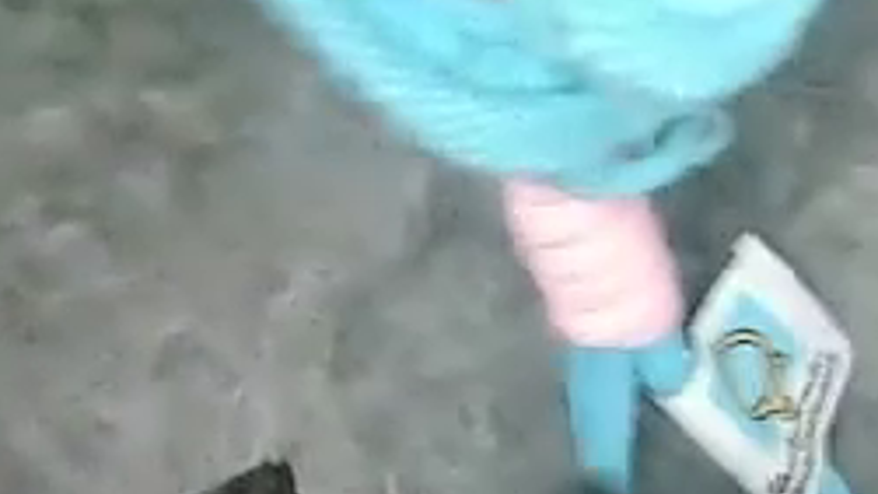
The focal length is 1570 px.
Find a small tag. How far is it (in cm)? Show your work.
Pixel: (771, 355)
Opposite edges: (704, 450), (830, 318)
Size in the image = √((830 - 704)² + (450 - 318)²) = 182 px
True size ≈ 2.5 cm
Depth = focal length · true size / size in the image = 1570 · 2.5 / 182 = 21.6 cm
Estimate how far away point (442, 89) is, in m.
0.148
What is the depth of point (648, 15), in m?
0.138
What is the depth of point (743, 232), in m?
0.215
